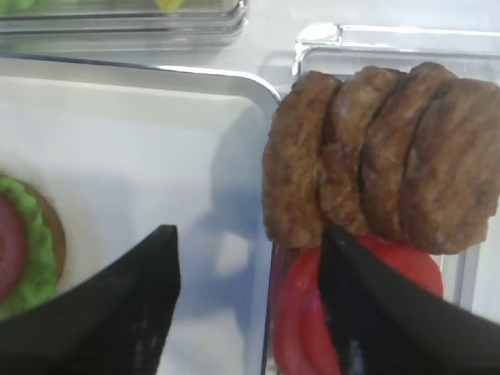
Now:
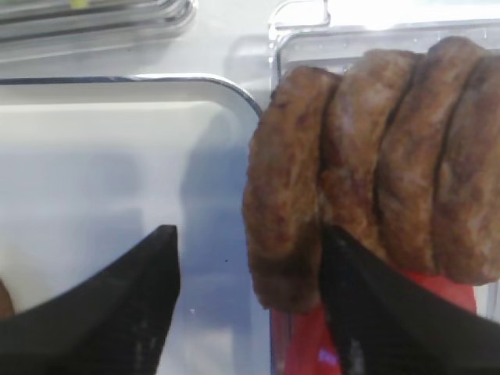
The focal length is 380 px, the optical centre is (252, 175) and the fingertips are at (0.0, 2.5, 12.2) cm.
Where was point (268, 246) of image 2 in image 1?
[277, 186]
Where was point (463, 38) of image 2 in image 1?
[436, 63]
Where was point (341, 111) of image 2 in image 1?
[340, 103]
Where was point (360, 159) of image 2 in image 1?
[350, 137]
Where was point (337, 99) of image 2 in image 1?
[338, 95]
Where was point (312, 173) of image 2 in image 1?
[315, 145]
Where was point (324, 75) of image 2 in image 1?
[331, 79]
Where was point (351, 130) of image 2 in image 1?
[346, 116]
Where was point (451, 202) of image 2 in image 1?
[414, 178]
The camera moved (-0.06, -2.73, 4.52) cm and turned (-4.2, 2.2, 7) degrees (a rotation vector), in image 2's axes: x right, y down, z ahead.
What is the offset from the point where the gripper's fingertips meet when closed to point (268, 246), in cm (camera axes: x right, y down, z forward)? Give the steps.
Same point in image 1: (277, 186)
Lens distortion: small
Corrected for the turn = (277, 186) rotated by (4.2, -2.2, -7) degrees = (262, 156)
Disparity in y = 156 - 246 = -90 px
Pixels from centre = 156 - 175 = -19 px
Depth = (focal length * move down - pixels from centre * move ahead) / disparity = (380 * (-2.73) - (-19) * 4.52) / (-90) = (-1037.4 - (-85.88)) / (-90) = -951.52 / (-90) = 10.6 cm
Right of the camera = (x - centre x) * depth / focal length = (268 - 252) * 10.6 / 380 = 0.4 cm
Down from the camera = (y - centre y) * depth / focal length = (246 - 175) * 10.6 / 380 = 2.0 cm
From the fingertips = (right, down, depth) - fingertips = (0.4, 2.0, 10.6) - (0.0, 2.5, 12.2) = (0.4, -0.5, -1.6) cm
Between the fingers? maybe
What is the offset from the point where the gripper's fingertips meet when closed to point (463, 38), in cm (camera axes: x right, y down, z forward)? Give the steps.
Same point in image 1: (436, 63)
Lens distortion: small
Corrected for the turn = (436, 63) rotated by (4.2, -2.2, -7) degrees = (406, 13)
Disparity in x = 406 - 463 = -57 px
Pixels from centre = 406 - 252 = 154 px
Depth = (focal length * move right - pixels from centre * move ahead) / disparity = (380 * (-0.06) - 154 * 4.52) / (-57) = (-22.8 - 696.08) / (-57) = -718.88 / (-57) = 12.6 cm
Right of the camera = (x - centre x) * depth / focal length = (463 - 252) * 12.6 / 380 = 7.0 cm
Down from the camera = (y - centre y) * depth / focal length = (38 - 175) * 12.6 / 380 = -4.5 cm
From the fingertips = (right, down, depth) - fingertips = (7.0, -4.5, 12.6) - (0.0, 2.5, 12.2) = (7.0, -7.0, 0.4) cm
Between the fingers? no
